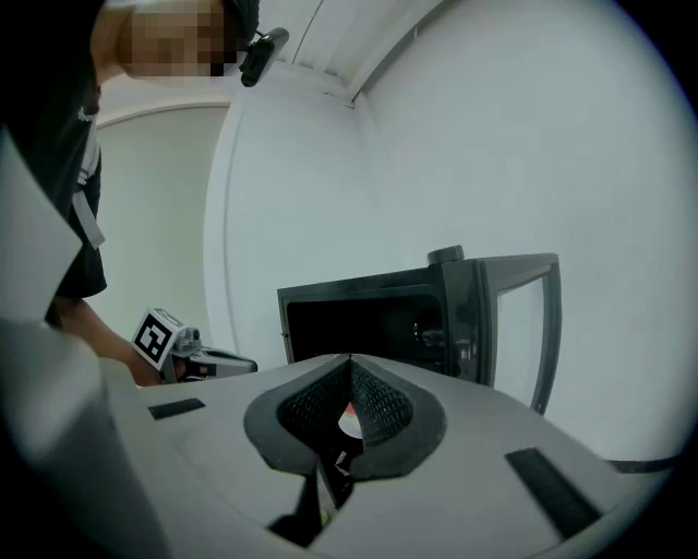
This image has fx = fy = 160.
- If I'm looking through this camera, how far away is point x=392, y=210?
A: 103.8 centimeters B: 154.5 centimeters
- A
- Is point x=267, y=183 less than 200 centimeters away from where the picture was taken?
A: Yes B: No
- A
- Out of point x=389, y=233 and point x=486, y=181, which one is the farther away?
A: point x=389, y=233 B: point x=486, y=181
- A
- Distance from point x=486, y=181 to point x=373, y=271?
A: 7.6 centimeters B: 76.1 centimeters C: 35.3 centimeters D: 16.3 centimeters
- B
